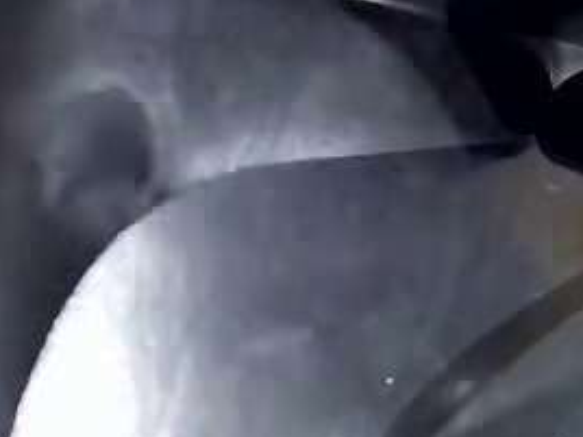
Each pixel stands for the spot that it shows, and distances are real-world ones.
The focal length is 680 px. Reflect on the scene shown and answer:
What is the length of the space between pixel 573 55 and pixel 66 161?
0.226ft

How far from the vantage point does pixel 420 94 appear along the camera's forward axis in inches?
3.35

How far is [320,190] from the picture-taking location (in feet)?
0.260

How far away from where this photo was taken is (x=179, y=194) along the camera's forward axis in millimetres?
70

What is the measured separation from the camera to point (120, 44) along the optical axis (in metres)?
0.067

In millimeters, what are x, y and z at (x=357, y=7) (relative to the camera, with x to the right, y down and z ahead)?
(8, -25, 81)

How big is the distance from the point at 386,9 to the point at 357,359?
0.140 ft

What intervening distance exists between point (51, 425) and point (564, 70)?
0.252ft

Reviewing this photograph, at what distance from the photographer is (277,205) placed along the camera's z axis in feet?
0.249

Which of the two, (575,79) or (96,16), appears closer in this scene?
(96,16)

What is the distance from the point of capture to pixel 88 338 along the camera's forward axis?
0.062 metres

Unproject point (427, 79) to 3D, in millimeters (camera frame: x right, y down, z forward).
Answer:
(17, -18, 85)

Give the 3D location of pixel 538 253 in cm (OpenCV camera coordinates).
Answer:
(3.6, 0.5, 9.6)

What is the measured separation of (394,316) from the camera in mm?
81

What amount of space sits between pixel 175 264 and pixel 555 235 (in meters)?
0.059

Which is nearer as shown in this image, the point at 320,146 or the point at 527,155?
the point at 320,146

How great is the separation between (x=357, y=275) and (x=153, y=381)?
0.027 metres

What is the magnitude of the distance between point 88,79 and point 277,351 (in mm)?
32

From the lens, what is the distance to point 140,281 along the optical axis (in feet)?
0.216

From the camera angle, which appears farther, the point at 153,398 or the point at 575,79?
the point at 575,79

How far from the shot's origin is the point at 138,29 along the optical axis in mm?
68
